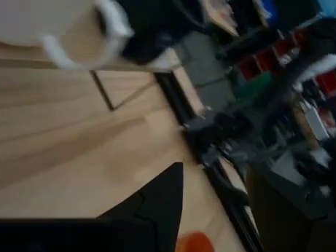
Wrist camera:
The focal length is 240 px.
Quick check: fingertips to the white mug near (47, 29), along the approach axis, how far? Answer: Approx. 7.2 centimetres.
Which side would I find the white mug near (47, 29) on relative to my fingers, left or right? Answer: The answer is left.
